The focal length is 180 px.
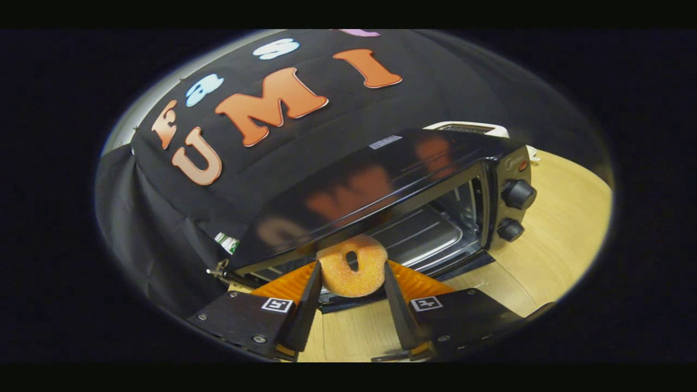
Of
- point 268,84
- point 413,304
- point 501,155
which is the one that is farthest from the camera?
point 268,84

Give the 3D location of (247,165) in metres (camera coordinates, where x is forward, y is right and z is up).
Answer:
(0.749, -0.517, 0.212)

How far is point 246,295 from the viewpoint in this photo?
6.8cm

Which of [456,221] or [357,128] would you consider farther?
[357,128]

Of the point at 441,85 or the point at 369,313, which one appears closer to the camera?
the point at 369,313

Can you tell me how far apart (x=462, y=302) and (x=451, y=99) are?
3.278 feet

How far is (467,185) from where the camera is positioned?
0.459 feet

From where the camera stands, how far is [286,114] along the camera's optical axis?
65.0 cm

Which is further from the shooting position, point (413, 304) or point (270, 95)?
point (270, 95)

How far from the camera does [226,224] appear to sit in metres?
0.899

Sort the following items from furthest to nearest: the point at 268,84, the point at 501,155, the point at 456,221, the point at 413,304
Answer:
the point at 268,84
the point at 456,221
the point at 501,155
the point at 413,304

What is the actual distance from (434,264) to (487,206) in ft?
0.316

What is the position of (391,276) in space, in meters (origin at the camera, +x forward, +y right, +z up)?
(0.110, 0.027, -0.058)

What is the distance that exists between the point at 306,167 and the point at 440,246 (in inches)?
28.69

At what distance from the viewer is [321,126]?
702 millimetres

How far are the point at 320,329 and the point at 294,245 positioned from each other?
22.9 centimetres

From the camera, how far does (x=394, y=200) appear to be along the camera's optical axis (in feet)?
0.417

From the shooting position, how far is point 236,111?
23.39 inches

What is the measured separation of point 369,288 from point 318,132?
2.475 ft

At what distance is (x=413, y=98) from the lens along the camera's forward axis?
65.6cm

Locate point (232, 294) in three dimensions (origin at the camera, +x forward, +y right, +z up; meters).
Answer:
(0.065, -0.064, -0.056)

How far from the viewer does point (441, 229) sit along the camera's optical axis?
0.686ft

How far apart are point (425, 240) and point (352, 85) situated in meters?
0.764
